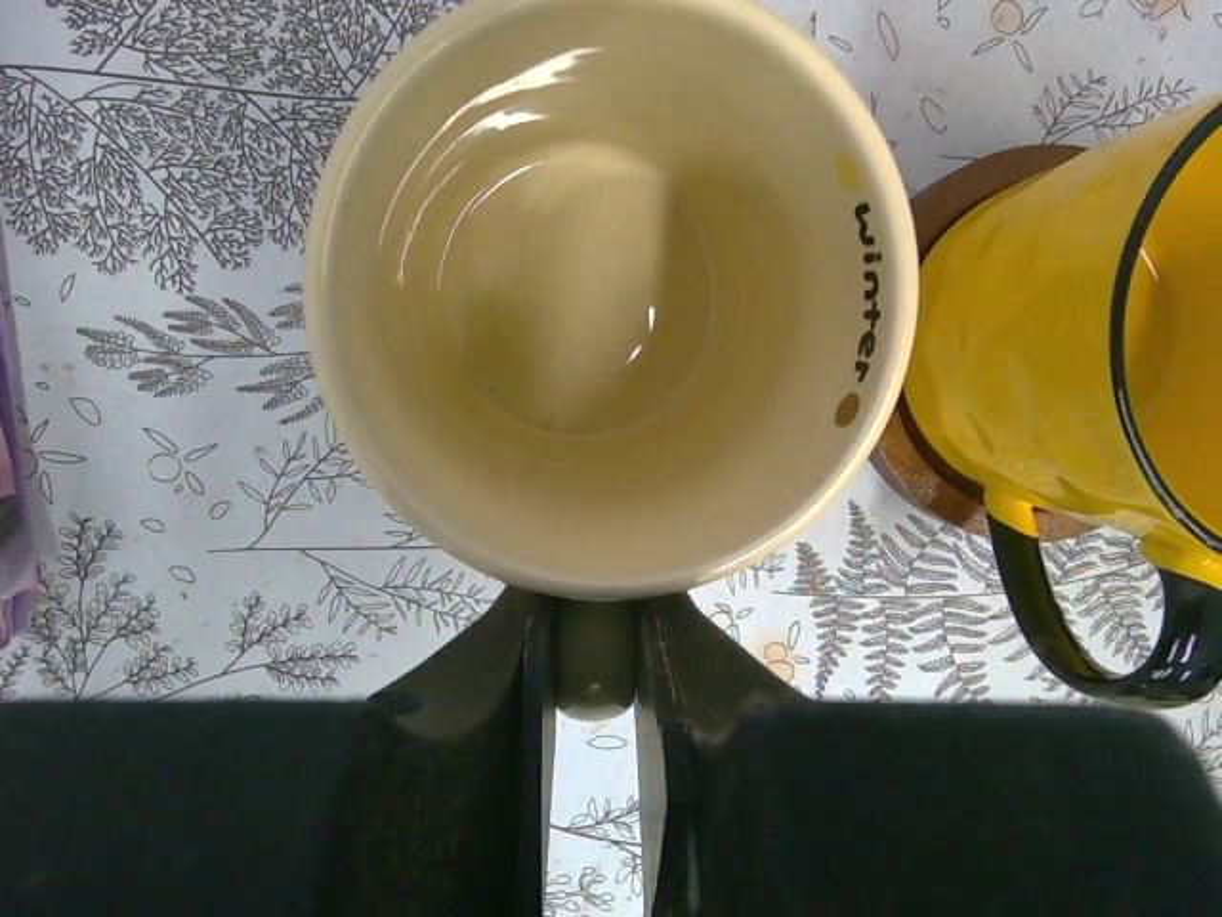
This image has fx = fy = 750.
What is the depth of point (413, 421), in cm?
11.1
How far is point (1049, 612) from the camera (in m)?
0.172
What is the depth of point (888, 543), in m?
0.217
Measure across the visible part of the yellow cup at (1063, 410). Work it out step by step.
Real span ≈ 10.7 cm
Edges: (1063, 167), (1063, 679)
Apparent span = 679 - 167 = 512 px
